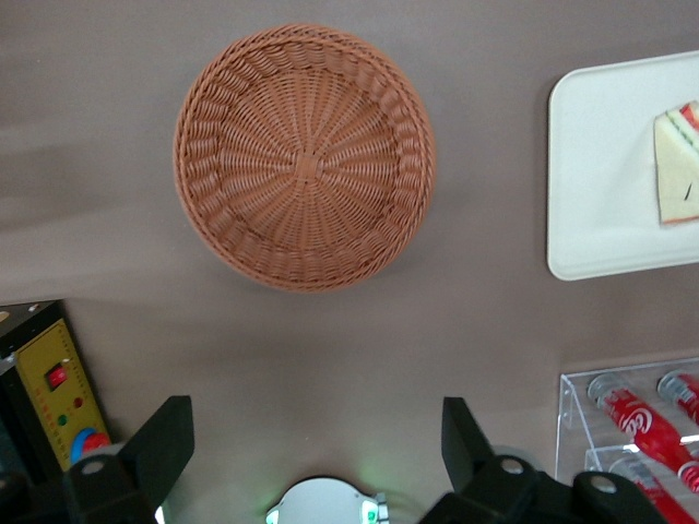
empty basket (x, y):
column 304, row 152
point column 600, row 195 depth estimate (mm):
548
